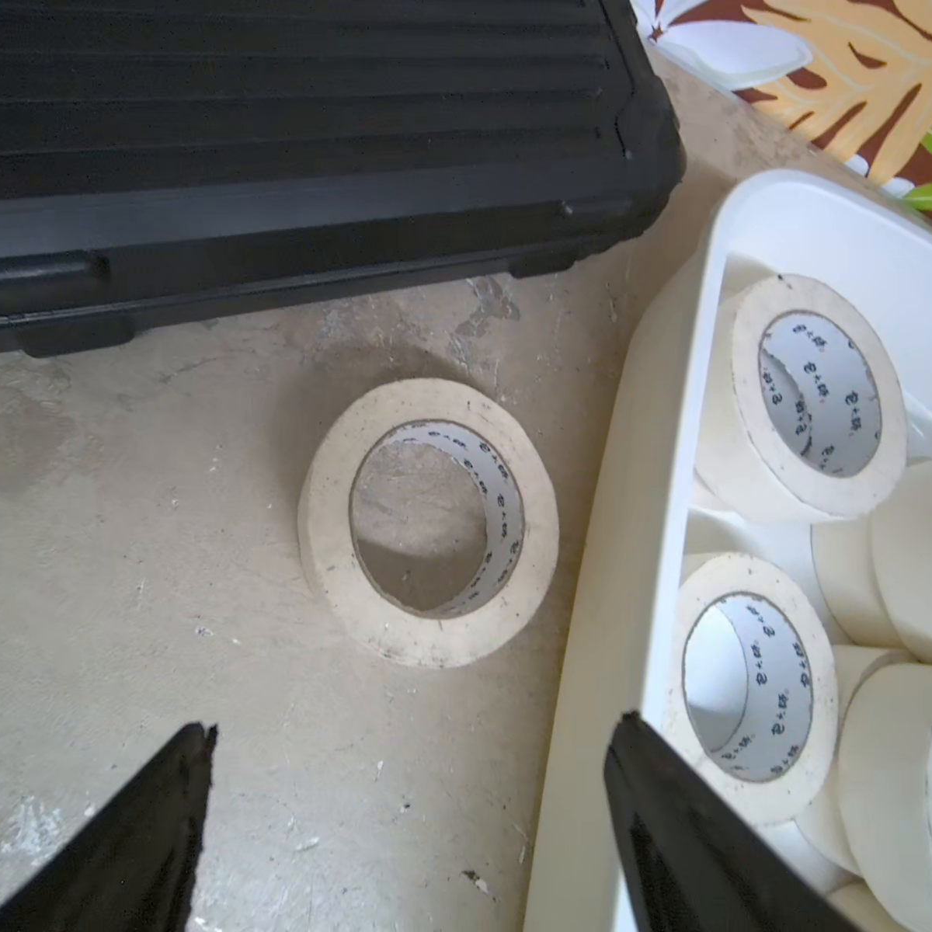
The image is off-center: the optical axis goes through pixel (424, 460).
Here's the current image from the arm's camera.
Using the camera's axis convention (x right, y down, z forward), give the vector in cm that goes from the gripper's fingertips to the masking-tape roll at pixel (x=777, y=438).
=> (16.2, -5.9, 14.2)
